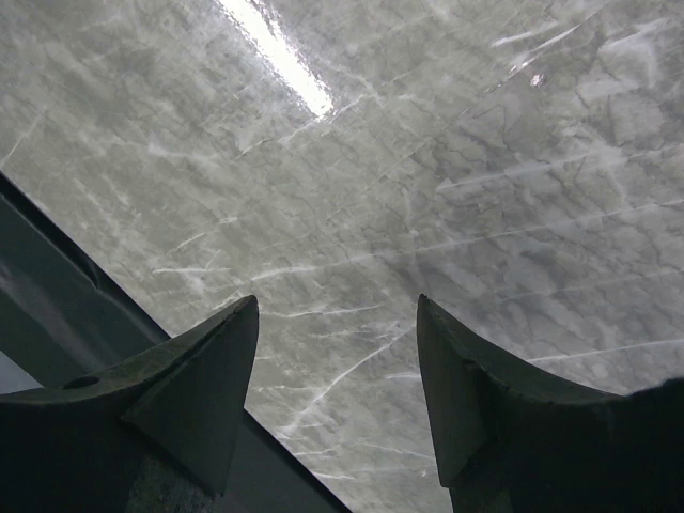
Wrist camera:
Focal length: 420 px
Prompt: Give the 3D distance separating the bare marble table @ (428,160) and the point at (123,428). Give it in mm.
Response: 163mm

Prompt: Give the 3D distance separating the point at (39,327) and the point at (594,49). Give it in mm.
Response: 364mm

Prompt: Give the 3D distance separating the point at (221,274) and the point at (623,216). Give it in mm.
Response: 207mm

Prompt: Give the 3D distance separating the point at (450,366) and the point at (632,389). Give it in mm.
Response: 184mm

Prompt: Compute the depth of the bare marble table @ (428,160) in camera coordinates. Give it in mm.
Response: The bare marble table @ (428,160) sits about 193mm away.

